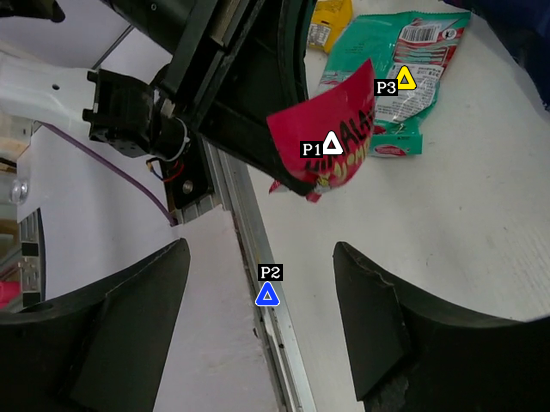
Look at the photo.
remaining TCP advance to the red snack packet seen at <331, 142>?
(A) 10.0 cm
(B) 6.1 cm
(B) 6.1 cm
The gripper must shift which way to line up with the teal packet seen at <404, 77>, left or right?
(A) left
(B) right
(B) right
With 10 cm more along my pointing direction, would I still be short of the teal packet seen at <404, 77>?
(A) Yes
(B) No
(A) Yes
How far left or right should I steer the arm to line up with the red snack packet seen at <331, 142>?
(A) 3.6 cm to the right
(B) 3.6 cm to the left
(A) 3.6 cm to the right
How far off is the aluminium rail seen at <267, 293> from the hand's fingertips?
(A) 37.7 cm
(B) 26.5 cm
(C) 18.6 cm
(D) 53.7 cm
(B) 26.5 cm
